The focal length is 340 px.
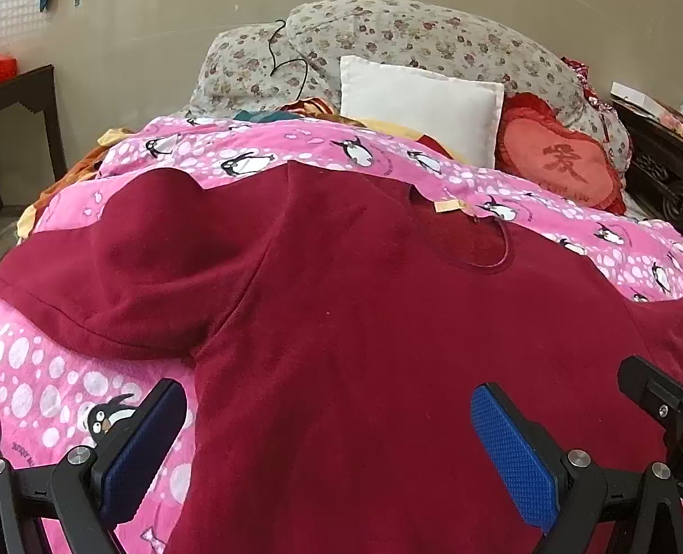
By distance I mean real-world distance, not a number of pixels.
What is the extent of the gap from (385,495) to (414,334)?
0.102 m

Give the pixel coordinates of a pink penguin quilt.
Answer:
(14, 390)

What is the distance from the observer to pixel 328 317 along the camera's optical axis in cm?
21.3

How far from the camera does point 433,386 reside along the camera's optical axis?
0.195m

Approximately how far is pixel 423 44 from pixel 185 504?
0.972m

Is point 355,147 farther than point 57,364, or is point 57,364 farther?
point 355,147

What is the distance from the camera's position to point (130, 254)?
19.1 cm

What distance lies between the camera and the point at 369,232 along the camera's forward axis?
258 millimetres

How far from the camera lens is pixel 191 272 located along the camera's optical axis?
0.209 m

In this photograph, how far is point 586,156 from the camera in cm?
69.4

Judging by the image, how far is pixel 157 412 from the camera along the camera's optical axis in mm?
82

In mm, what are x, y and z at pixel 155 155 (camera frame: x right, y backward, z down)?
(-255, -406, -172)

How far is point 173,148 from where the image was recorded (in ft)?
1.371

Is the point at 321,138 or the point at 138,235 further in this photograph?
the point at 321,138

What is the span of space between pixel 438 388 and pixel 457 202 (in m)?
0.192

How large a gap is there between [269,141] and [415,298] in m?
0.239

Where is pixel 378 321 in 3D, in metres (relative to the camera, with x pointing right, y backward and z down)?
(0.023, -0.217, 0.028)

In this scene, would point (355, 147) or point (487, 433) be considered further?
point (355, 147)
